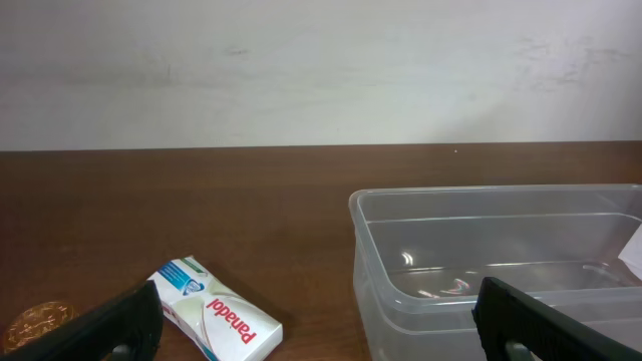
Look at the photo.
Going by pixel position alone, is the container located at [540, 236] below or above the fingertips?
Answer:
The container located at [540, 236] appears above the fingertips in the shot.
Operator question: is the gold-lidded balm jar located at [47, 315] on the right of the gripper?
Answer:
No
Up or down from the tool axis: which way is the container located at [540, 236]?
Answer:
You'd move down.
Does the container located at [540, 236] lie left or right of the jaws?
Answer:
Right, no doubt.
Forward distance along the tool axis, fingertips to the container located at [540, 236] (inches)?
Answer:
8.4 inches ahead.
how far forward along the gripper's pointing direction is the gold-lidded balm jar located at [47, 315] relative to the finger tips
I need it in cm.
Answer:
Around 8.8 centimeters to go.
